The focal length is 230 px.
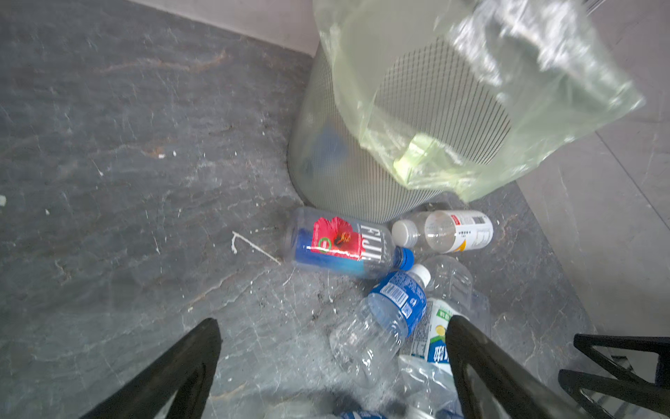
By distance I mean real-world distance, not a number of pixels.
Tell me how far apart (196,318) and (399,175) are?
0.240 m

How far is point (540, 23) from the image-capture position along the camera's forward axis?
4.18 inches

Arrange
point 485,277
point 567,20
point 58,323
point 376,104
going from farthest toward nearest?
point 485,277 → point 58,323 → point 376,104 → point 567,20

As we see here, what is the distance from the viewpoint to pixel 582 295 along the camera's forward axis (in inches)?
23.03

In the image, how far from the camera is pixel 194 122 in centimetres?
32.7

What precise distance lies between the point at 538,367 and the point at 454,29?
0.543 metres

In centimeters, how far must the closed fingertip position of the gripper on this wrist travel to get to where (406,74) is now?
14.3

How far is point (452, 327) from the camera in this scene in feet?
0.293

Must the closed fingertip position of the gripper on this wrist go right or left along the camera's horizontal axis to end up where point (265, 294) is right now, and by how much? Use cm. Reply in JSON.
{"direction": "left", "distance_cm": 8.1}

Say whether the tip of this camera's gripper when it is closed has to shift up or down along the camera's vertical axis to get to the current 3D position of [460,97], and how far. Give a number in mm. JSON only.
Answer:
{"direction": "up", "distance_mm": 109}

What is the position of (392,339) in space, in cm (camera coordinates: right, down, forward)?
(6.7, 15.0, 27.1)

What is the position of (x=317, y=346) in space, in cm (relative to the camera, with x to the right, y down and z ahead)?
(-2.0, 16.0, 27.5)

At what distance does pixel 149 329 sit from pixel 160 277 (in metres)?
0.045

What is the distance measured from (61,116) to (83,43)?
0.116 meters

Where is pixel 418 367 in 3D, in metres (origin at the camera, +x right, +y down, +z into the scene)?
(0.103, 0.191, 0.287)

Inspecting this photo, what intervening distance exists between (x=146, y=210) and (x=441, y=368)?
0.370 metres

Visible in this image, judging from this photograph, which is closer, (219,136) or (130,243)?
(130,243)

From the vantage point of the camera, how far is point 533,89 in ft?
0.419

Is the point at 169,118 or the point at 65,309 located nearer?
the point at 65,309

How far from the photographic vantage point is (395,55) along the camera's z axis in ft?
0.475

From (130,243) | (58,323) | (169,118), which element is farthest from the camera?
(169,118)

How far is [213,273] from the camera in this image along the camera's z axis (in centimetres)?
26.3

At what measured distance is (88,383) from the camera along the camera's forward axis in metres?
0.193

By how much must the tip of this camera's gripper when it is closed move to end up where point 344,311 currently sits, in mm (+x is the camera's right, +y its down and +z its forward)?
(13, 85, 211)

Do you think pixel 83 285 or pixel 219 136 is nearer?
pixel 83 285

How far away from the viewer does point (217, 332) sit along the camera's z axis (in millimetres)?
98

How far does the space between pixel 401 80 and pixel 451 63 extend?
31 millimetres
